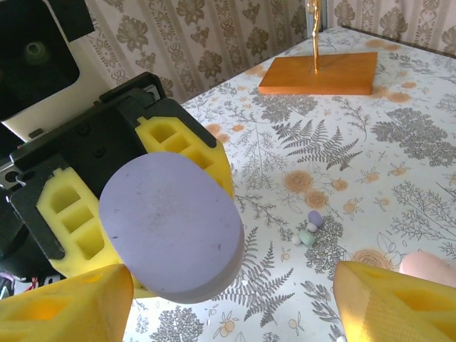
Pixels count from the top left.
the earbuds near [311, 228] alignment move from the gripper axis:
Right: 9.9 centimeters, then down: 13.6 centimeters
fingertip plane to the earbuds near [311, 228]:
20.8 centimeters
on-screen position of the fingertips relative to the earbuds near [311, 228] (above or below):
Below
